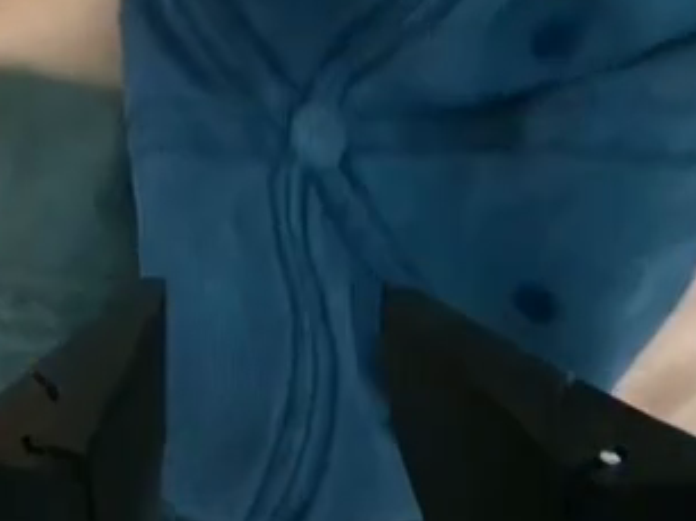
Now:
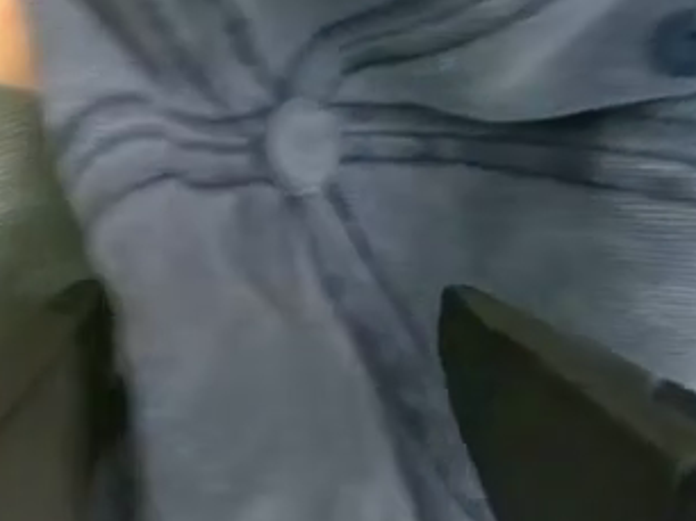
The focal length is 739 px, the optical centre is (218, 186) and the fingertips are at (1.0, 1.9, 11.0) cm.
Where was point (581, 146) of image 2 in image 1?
[519, 124]
